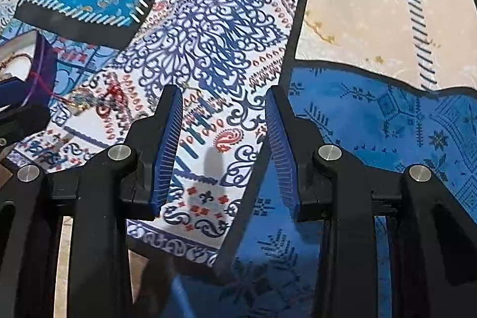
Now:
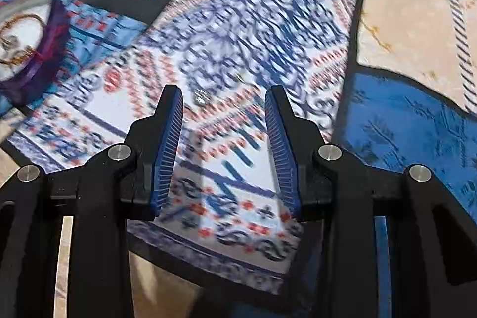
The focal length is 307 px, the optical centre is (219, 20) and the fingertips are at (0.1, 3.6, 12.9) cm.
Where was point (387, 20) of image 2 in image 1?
[331, 14]
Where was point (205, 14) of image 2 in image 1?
[158, 34]
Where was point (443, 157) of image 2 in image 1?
[394, 137]
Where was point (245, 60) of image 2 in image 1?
[190, 69]
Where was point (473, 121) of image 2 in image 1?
[430, 98]
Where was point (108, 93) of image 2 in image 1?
[84, 110]
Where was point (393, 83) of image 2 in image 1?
[330, 73]
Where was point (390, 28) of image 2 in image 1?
[334, 22]
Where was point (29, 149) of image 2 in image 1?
[23, 161]
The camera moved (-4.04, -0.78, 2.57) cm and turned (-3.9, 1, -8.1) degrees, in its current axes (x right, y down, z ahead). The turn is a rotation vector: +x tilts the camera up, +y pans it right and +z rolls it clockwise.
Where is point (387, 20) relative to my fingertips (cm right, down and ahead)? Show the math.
In image 1: (331, 14)
Lens distortion: too large to triangulate
Depth by eye ~ 20.2 cm
Right of the camera ~ 12.4 cm
Down from the camera ~ 0.0 cm
From the fingertips = (right, down, depth) - fingertips = (12.4, 0.0, 20.2) - (0.1, 3.6, 12.9) = (12.3, -3.6, 7.3) cm
If I closed now, would that point be between the fingertips? no
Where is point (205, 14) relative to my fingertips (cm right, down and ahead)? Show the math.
In image 1: (158, 34)
Lens distortion: small
With the camera's turn undone = (158, 34) rotated by (3.9, -1, 8.1) degrees = (153, 4)
Shift in x = 153 - 205 = -52 px
Pixels from centre = 153 - 219 = -66 px
Depth = (focal length * move right - pixels from centre * move ahead) / shift = (307 * (-4.04) - (-66) * 2.57) / (-52) = (-1240.28 - (-169.62)) / (-52) = -1070.66 / (-52) = 20.6 cm
Right of the camera = (x - centre x) * depth / focal length = (205 - 219) * 20.6 / 307 = -0.9 cm
Down from the camera = (y - centre y) * depth / focal length = (14 - 20) * 20.6 / 307 = -0.4 cm
From the fingertips = (right, down, depth) - fingertips = (-0.9, -0.4, 20.6) - (0.1, 3.6, 12.9) = (-1.0, -4.0, 7.7) cm
If I closed now, would that point be between the fingertips? no
